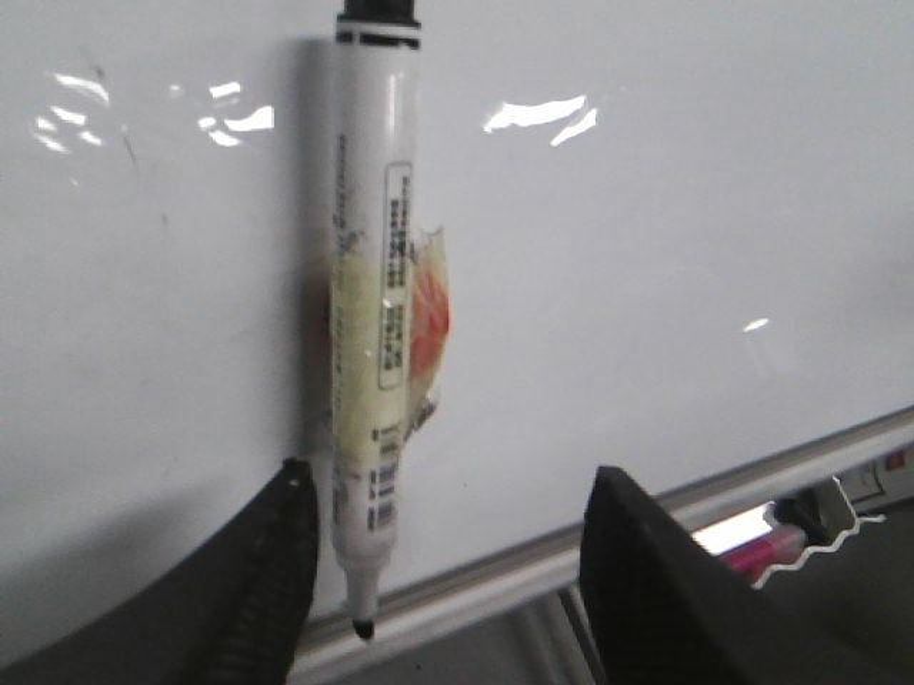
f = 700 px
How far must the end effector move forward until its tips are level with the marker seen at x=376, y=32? The approach depth from the fingertips to the marker seen at x=376, y=32 is about 33 millimeters.
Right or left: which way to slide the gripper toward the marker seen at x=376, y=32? The lateral correction needed for the marker seen at x=376, y=32 is to the left.
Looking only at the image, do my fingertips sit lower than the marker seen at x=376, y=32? Yes.
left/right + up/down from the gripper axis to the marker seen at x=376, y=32 To line the gripper up with the marker seen at x=376, y=32 in its own frame, it should move 13 millimeters left and 74 millimeters up.
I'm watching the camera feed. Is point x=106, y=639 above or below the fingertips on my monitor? In the shot, point x=106, y=639 is below the fingertips.
